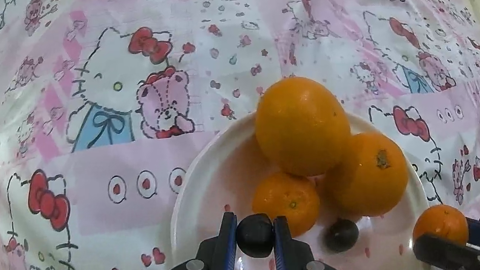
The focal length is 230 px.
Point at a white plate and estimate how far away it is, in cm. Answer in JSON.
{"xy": [192, 201], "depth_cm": 14.1}
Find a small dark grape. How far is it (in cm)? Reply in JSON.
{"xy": [254, 235], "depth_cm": 11.1}
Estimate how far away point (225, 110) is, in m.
0.175
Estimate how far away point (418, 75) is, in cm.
21.9
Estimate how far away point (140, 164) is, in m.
0.148
